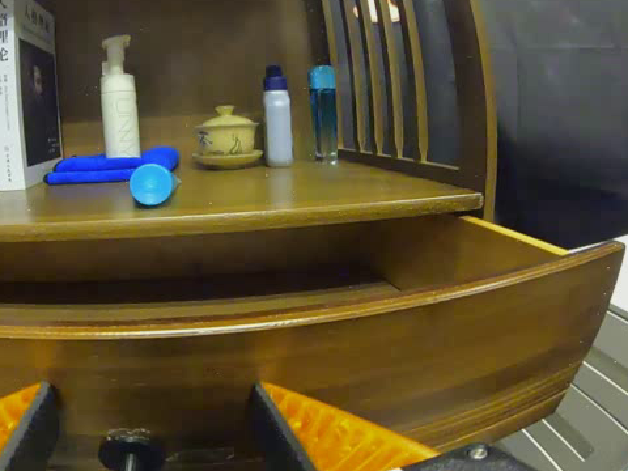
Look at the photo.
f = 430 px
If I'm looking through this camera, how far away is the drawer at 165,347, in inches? 4.9
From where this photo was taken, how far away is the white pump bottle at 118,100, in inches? 17.4
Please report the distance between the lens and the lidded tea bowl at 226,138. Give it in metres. 0.483
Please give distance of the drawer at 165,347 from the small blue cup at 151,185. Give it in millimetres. 182
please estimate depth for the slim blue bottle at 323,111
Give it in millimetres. 547
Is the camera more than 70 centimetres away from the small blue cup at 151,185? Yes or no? No.
